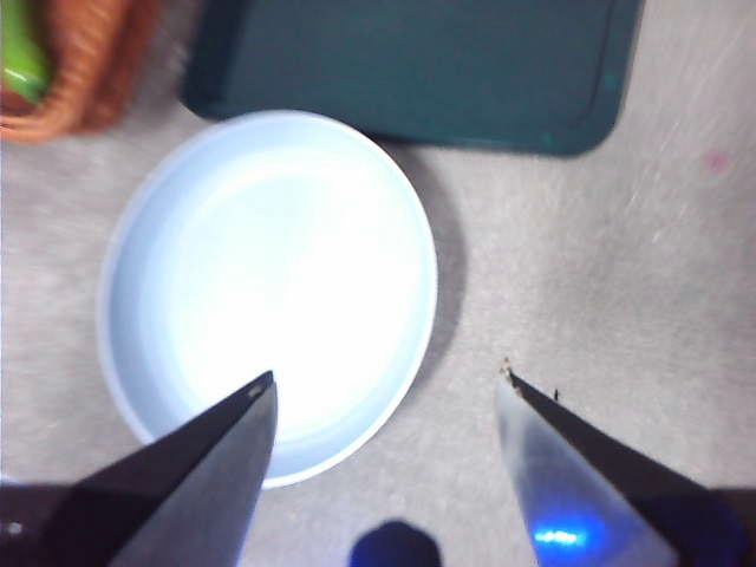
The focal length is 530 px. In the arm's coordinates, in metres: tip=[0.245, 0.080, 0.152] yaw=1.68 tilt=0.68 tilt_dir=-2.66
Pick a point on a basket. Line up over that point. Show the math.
Basket: at (83, 60)
Going straight down, the gripper lands at: (466, 403)
Offset right in the image ≈ -0.194 m
Offset up in the image ≈ 0.180 m
Image right, in the arm's axes = (cos(yaw), sin(yaw)) = (cos(1.68), sin(1.68)) = (-0.109, 0.994)
Image up, in the arm's axes = (-sin(yaw), cos(yaw)) = (-0.994, -0.109)
Move = offset right · image right + offset up · image up = -0.194 · (-0.109, 0.994) + 0.180 · (-0.994, -0.109) = (-0.158, -0.212) m
Target = tip + move = (0.245, 0.080) + (-0.158, -0.212) = (0.087, -0.132) m
Length of the move = √((-0.158)² + (-0.212)²) = 0.264 m
Lined up before moving (within 0.02 m)? 0.264 ≥ 0.02, so no
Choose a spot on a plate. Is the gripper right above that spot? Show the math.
Plate: at (266, 284)
Going straight down, the gripper lands at: (466, 403)
Offset right in the image ≈ -0.113 m
Offset up in the image ≈ 0.068 m
Image right, in the arm's axes = (cos(yaw), sin(yaw)) = (cos(1.68), sin(1.68)) = (-0.109, 0.994)
Image up, in the arm's axes = (-sin(yaw), cos(yaw)) = (-0.994, -0.109)
Move = offset right · image right + offset up · image up = -0.113 · (-0.109, 0.994) + 0.068 · (-0.994, -0.109) = (-0.055, -0.120) m
Target = tip + move = (0.245, 0.080) + (-0.055, -0.120) = (0.190, -0.040) m
Length of the move = √((-0.055)² + (-0.120)²) = 0.132 m
Lined up (within 0.02 m)? 0.132 ≥ 0.02, so no
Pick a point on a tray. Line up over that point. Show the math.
Tray: at (415, 65)
Going straight down, the gripper lands at: (466, 403)
Offset right in the image ≈ -0.021 m
Offset up in the image ≈ 0.185 m
Image right, in the arm's axes = (cos(yaw), sin(yaw)) = (cos(1.68), sin(1.68)) = (-0.109, 0.994)
Image up, in the arm's axes = (-sin(yaw), cos(yaw)) = (-0.994, -0.109)
Move = offset right · image right + offset up · image up = -0.021 · (-0.109, 0.994) + 0.185 · (-0.994, -0.109) = (-0.182, -0.041) m
Target = tip + move = (0.245, 0.080) + (-0.182, -0.041) = (0.063, 0.039) m
Length of the move = √((-0.182)² + (-0.041)²) = 0.187 m
Lined up before moving (within 0.02 m)? 0.187 ≥ 0.02, so no
